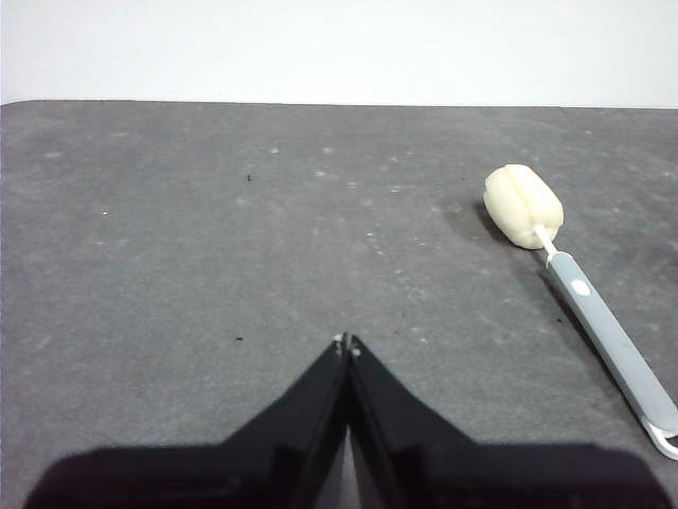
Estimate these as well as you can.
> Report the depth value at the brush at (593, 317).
0.315 m
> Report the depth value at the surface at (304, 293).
0.339 m
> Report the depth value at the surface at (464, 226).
0.436 m
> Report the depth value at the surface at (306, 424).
0.085 m
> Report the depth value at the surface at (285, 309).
0.323 m
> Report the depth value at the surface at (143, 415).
0.246 m
